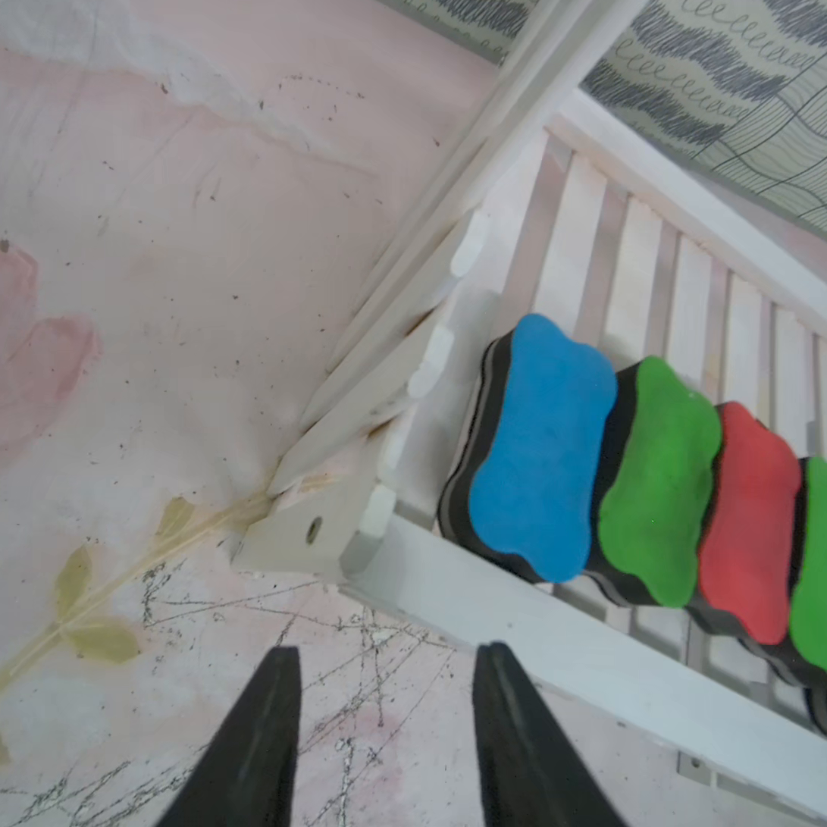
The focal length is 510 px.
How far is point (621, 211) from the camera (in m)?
0.220
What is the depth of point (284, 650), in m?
0.091
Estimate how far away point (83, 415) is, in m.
0.238
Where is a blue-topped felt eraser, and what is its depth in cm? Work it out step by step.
Location: (520, 486)
Edge pixels: (503, 566), (571, 340)
Apparent size = √((571 − 503)² + (566 − 340)²) = 236 px
Actual size ≈ 6.9 cm
Depth = focal length × actual size ÷ apparent size = 510 × 6.9 ÷ 236 = 14.9 cm
